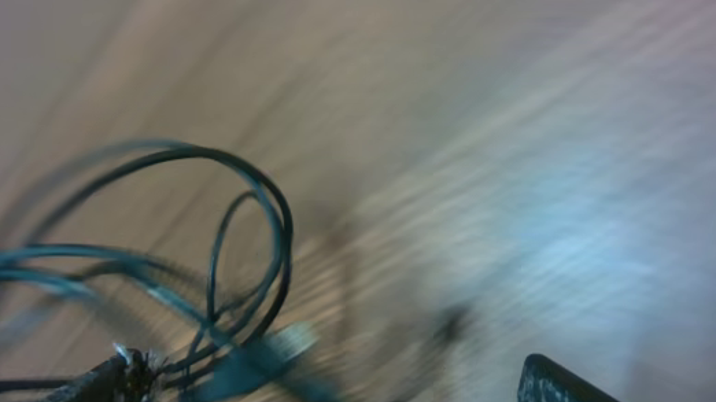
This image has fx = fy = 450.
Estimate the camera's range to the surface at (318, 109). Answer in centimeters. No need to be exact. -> About 30 cm
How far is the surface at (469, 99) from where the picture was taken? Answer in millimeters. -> About 246 mm
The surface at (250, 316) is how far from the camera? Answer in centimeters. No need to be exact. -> About 30 cm
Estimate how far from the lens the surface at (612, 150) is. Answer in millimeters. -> About 205 mm
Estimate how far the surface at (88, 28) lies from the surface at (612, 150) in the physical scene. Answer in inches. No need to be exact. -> About 21 in
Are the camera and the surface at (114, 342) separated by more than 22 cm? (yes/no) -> Yes
